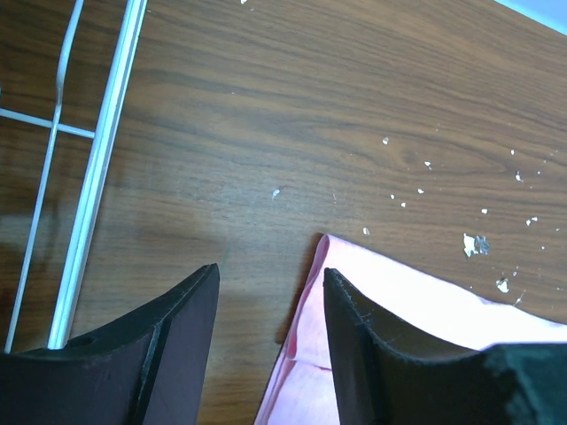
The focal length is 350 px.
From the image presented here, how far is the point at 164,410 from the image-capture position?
82 mm

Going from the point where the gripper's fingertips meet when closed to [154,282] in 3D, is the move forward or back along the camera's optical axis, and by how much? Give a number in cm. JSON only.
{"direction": "forward", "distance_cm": 8.0}

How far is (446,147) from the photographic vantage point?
30.6cm

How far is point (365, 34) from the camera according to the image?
0.886ft

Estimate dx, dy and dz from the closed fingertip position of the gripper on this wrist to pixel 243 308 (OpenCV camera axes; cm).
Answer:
(-2.5, 4.3, 10.2)

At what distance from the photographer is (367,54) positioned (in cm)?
27.2

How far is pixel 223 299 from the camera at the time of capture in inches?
9.66

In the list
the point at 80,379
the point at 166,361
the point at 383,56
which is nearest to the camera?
the point at 80,379

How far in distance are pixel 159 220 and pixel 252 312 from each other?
0.306 feet

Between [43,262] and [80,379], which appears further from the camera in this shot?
[43,262]

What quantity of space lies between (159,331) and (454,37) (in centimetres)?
33.7

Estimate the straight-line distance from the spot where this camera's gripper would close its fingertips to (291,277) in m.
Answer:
0.12

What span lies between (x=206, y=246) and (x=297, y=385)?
0.435 feet

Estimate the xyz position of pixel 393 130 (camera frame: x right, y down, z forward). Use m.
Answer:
(0.087, -0.070, 0.285)

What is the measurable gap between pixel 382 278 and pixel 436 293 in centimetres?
6.2

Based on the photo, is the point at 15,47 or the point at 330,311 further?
the point at 15,47

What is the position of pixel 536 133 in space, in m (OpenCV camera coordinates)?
(0.251, -0.083, 0.346)

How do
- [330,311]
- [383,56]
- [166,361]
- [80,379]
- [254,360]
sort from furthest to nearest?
[383,56], [254,360], [330,311], [166,361], [80,379]

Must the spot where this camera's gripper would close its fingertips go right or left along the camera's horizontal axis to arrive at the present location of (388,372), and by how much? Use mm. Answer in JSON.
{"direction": "right", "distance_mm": 24}

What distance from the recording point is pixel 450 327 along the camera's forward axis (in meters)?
0.32

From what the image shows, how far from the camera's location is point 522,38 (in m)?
0.33

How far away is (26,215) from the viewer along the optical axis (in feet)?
0.66

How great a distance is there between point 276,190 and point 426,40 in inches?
7.30

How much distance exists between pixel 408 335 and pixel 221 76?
21.1 cm

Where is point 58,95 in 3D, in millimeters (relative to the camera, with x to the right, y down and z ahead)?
(-134, -70, 199)

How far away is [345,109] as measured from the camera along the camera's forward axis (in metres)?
0.27

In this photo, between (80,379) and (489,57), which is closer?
(80,379)
